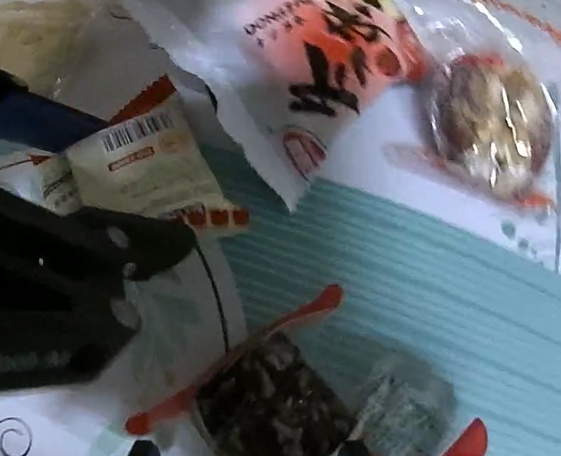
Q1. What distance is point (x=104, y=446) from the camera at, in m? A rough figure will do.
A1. About 0.13 m from the camera.

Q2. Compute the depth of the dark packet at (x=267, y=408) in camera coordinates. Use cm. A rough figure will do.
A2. Approximately 12 cm.

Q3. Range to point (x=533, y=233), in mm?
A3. Looks like 154 mm.

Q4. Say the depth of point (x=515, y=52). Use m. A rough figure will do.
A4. Looks like 0.19 m.

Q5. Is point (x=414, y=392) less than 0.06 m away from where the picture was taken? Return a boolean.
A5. false

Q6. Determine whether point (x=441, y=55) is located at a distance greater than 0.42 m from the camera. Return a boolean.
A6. false

